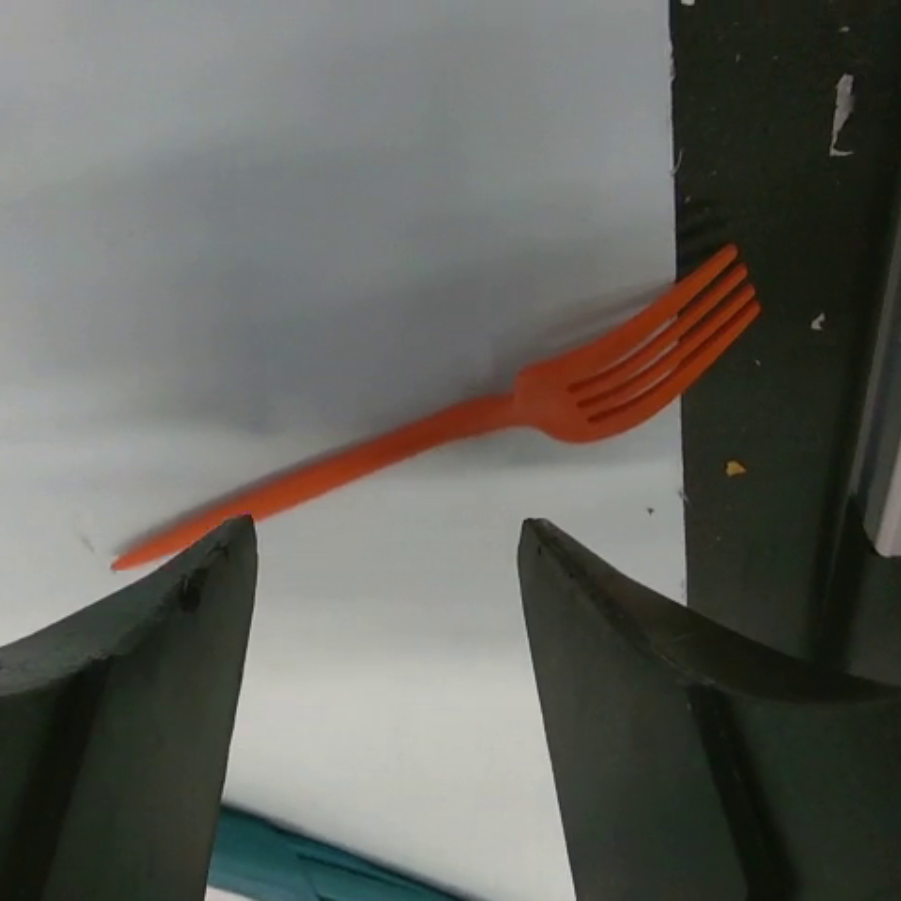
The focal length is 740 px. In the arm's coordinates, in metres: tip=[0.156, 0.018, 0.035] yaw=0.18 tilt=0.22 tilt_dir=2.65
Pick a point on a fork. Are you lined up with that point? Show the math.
Fork: pixel (443, 428)
Where the gripper would land: (408, 458)
Error right in the image ~ 0.008 m
Error up in the image ~ 0.010 m
Image right, in the arm's axes = (cos(yaw), sin(yaw)) = (cos(0.18), sin(0.18)) = (0.984, 0.179)
Image up, in the arm's axes = (-sin(yaw), cos(yaw)) = (-0.179, 0.984)
Move = error right * image right + error up * image up = 0.008 * (0.984, 0.179) + 0.010 * (-0.179, 0.984) = (0.006, 0.011) m
Goal = tip + move = (0.156, 0.018) + (0.006, 0.011) = (0.162, 0.029) m
Length of the move = sqrt(0.006**2 + 0.011**2) = 0.013 m
Lined up (within 0.02 m)? 0.013 < 0.02, so yes
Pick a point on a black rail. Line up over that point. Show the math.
Black rail: pixel (763, 376)
Where the gripper would land: (408, 458)
Error right in the image ~ 0.071 m
Error up in the image ~ 0.026 m
Image right, in the arm's axes = (cos(yaw), sin(yaw)) = (cos(0.18), sin(0.18)) = (0.984, 0.179)
Image up, in the arm's axes = (-sin(yaw), cos(yaw)) = (-0.179, 0.984)
Move = error right * image right + error up * image up = 0.071 * (0.984, 0.179) + 0.026 * (-0.179, 0.984) = (0.065, 0.038) m
Goal = tip + move = (0.156, 0.018) + (0.065, 0.038) = (0.221, 0.056) m
Length of the move = sqrt(0.065**2 + 0.038**2) = 0.075 m
Lined up to begin with (within 0.02 m)? 0.075 >= 0.02, so no
